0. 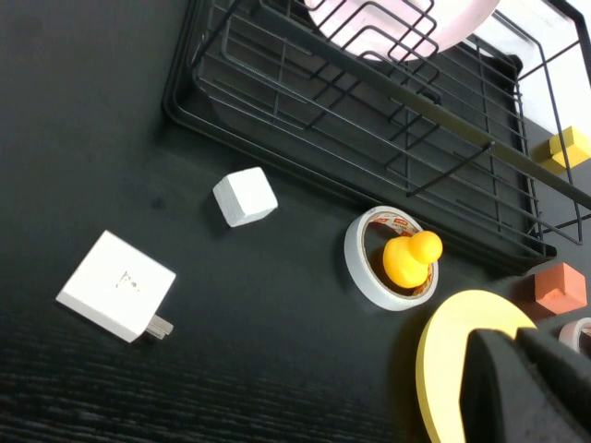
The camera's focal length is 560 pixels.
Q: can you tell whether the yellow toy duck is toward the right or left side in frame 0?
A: Right.
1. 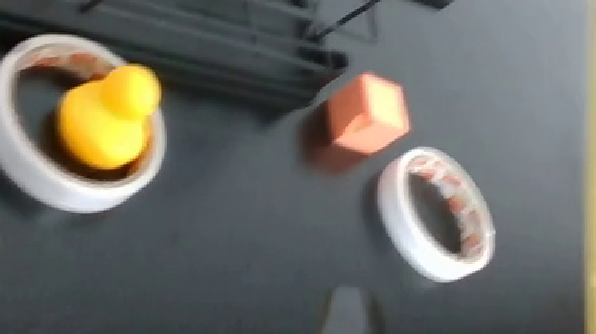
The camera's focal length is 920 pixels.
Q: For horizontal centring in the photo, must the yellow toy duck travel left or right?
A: Right.
